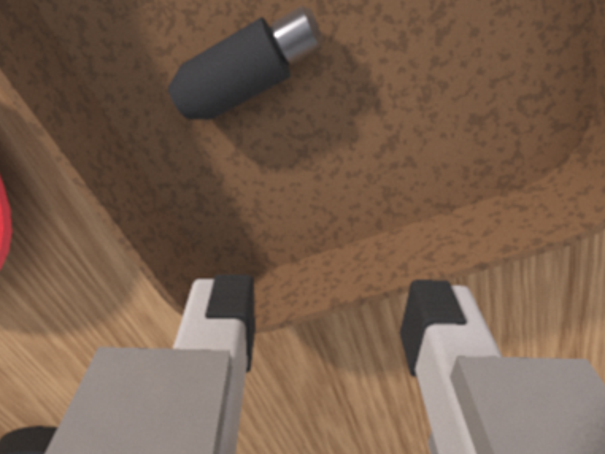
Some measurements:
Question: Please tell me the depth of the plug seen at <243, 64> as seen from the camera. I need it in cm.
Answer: 13.6 cm

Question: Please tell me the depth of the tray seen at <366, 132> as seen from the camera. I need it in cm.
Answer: 16.7 cm

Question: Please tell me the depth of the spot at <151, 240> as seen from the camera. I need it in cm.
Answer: 16.3 cm

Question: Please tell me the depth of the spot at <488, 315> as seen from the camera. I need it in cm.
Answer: 21.9 cm

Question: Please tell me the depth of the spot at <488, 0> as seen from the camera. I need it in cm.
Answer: 14.5 cm

